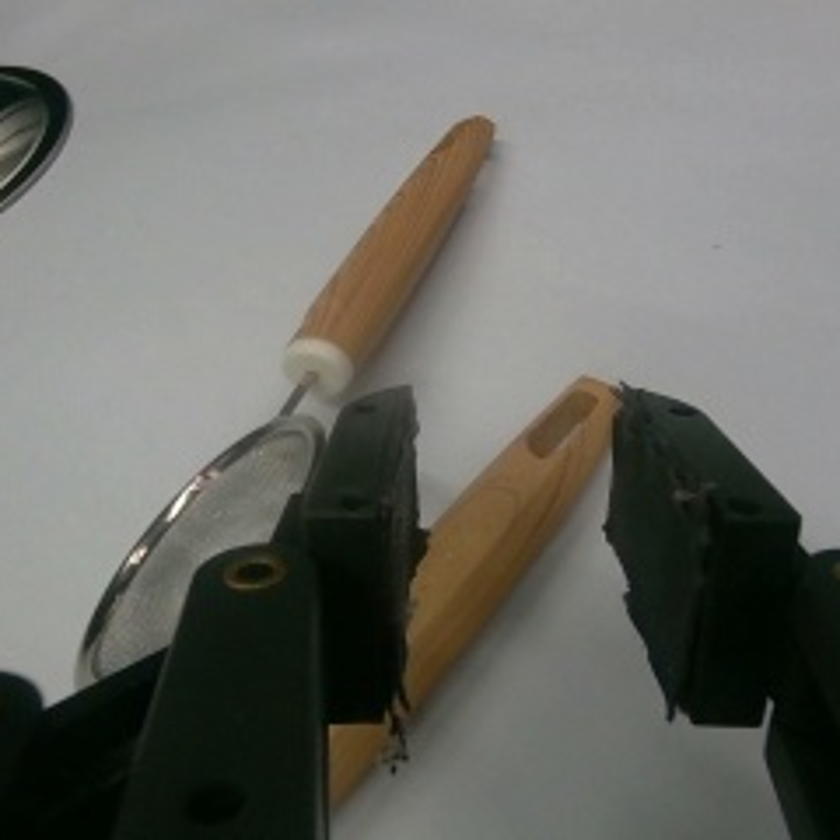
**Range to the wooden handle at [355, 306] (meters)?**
Looks like 0.191 meters.

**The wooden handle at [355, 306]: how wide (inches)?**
About 0.8 inches, judging by the image.

